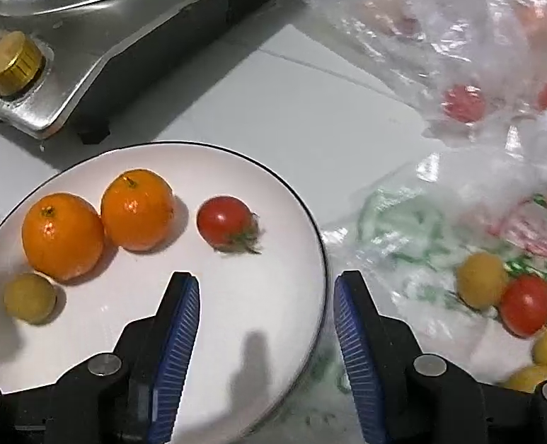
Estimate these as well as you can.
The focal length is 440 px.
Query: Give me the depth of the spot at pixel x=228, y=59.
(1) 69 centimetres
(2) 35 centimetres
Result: 2
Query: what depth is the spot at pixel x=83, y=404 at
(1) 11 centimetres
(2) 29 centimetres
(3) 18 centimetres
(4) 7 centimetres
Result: 4
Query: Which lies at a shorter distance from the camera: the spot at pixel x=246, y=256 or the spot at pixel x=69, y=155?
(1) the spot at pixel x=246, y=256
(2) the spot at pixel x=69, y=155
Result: 1
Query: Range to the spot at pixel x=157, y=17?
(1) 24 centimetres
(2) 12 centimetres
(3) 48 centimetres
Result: 1
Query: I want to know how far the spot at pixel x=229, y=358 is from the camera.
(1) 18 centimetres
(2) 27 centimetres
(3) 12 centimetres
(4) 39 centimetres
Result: 1
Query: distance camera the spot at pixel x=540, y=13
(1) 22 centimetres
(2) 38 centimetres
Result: 1
